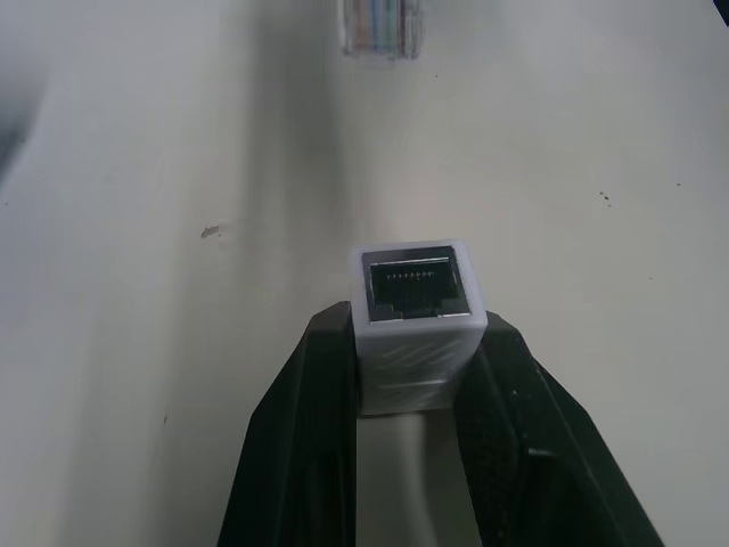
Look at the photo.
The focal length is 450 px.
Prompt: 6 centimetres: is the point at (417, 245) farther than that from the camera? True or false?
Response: true

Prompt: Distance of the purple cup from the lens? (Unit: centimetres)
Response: purple cup not visible

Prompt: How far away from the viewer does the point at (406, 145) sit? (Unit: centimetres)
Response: 13.6

